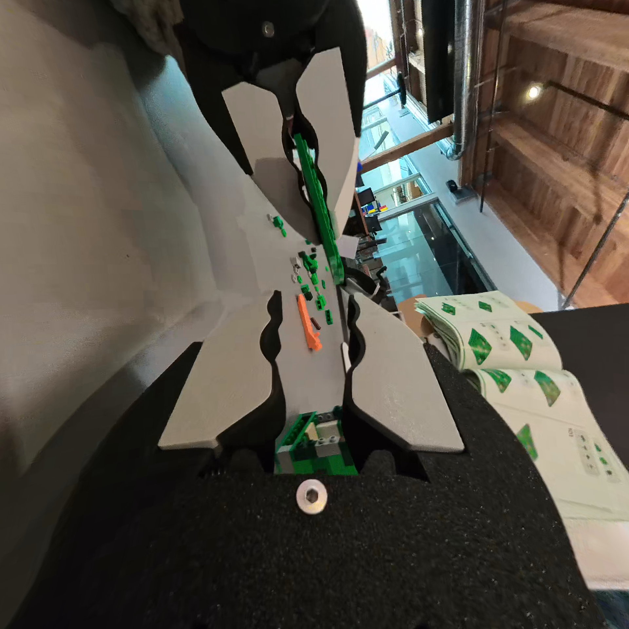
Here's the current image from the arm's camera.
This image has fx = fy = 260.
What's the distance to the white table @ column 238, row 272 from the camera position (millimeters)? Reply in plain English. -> In camera coordinates, the white table @ column 238, row 272 has a depth of 211 mm.
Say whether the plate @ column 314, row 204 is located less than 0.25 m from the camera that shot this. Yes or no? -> Yes.
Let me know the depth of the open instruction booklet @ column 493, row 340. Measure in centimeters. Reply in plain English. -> The range from the camera to the open instruction booklet @ column 493, row 340 is 42 cm.
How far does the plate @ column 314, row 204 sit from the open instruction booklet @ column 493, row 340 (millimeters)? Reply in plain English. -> As the crow flies, the open instruction booklet @ column 493, row 340 to the plate @ column 314, row 204 is 425 mm.
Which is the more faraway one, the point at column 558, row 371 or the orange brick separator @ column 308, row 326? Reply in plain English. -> From the camera's viewpoint, the farther of the point at column 558, row 371 and the orange brick separator @ column 308, row 326 is the point at column 558, row 371.
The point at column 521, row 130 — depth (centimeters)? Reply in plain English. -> In this image, the depth of the point at column 521, row 130 is roughly 379 cm.
